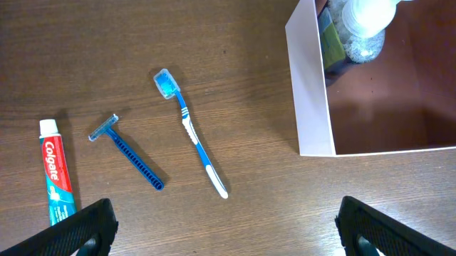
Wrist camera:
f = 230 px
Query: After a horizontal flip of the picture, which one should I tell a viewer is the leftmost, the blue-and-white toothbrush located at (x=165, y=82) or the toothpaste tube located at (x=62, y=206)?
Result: the blue-and-white toothbrush
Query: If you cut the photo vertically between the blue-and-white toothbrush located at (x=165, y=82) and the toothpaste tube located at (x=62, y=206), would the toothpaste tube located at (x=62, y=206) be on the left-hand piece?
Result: yes
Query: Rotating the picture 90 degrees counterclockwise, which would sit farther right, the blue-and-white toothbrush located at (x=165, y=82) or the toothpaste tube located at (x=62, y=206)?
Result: the toothpaste tube
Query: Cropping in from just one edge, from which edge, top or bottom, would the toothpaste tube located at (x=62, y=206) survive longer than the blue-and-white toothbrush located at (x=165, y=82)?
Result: top
